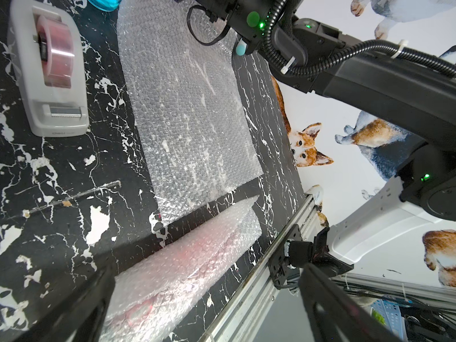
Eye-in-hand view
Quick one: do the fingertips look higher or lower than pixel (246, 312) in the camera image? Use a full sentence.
In the camera image, the fingertips appear higher than pixel (246, 312).
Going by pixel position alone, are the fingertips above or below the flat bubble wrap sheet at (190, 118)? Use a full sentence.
The fingertips appear below the flat bubble wrap sheet at (190, 118) in the picture.
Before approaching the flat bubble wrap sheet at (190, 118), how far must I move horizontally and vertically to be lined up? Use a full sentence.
The planar move that aligns the end effector with the flat bubble wrap sheet is 3.4 cm to the left and 0.1 cm up.
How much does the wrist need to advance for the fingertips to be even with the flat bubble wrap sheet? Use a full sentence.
The remaining forward travel before the fingers are even with the flat bubble wrap sheet is 30.2 cm.
